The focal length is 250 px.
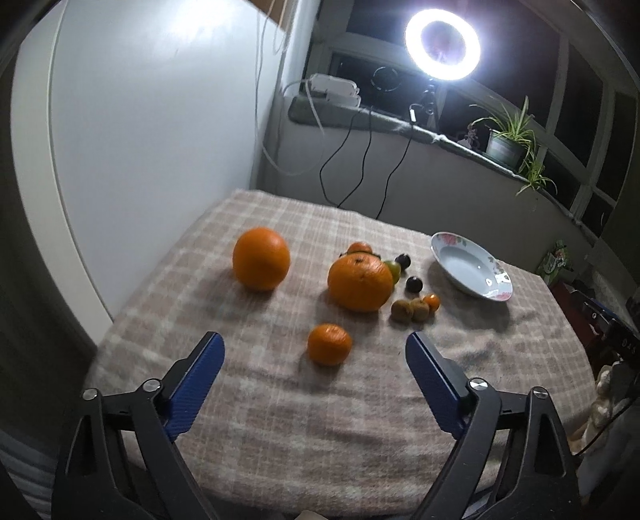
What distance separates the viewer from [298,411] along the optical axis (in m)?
0.179

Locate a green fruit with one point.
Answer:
(393, 270)

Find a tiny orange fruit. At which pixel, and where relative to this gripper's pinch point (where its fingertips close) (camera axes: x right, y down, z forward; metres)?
(431,302), offset (0.152, 0.012, 0.163)

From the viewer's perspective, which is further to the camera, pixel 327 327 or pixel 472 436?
pixel 327 327

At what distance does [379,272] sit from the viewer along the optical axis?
0.861ft

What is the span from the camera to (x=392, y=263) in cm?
32.2

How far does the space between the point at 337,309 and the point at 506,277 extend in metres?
0.341

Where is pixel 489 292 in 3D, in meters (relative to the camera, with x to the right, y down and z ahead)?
(0.299, 0.046, 0.345)

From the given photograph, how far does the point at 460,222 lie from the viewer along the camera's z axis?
73.6cm

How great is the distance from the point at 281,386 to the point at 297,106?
67.1cm

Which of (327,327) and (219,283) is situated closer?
(327,327)

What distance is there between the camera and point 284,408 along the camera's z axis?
17.8 centimetres

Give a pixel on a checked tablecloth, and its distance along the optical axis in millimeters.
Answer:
[280, 416], 172 millimeters

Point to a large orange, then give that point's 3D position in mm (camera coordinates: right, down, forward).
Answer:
(261, 258), at (-56, -8, 250)

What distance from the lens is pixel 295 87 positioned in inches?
23.46

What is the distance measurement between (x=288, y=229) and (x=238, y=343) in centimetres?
21.6

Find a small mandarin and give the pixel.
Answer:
[329, 344]

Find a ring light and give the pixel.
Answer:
[442,40]

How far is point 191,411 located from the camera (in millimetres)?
70

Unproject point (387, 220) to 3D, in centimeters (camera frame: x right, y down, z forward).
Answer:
(23.4, -15.0, 77.5)

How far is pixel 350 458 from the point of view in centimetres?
15.2

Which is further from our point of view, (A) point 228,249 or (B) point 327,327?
(A) point 228,249

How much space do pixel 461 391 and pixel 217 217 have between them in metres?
0.399
